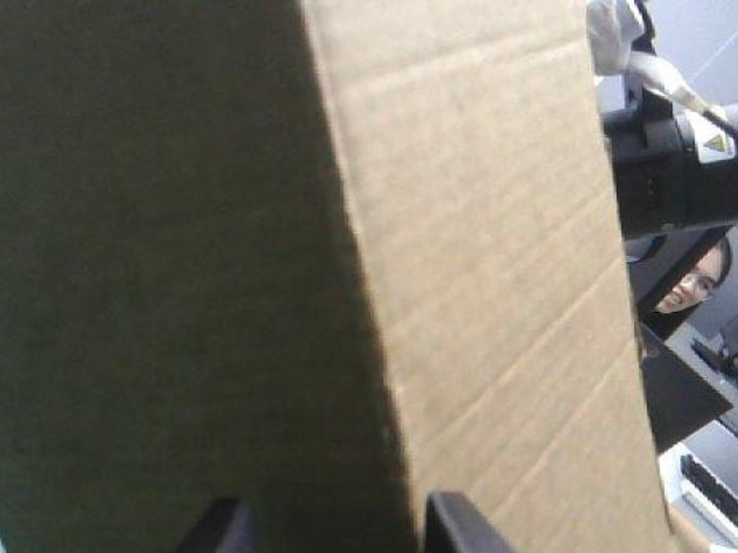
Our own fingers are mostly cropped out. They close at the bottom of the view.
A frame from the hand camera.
How far apart sideways are the gripper tips and the box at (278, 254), and in what direction in meters?
Left by 0.009 metres.
wrist camera vertical offset from the tool axis to the box
A) down by 0.044 metres
B) up by 0.044 metres
B) up by 0.044 metres
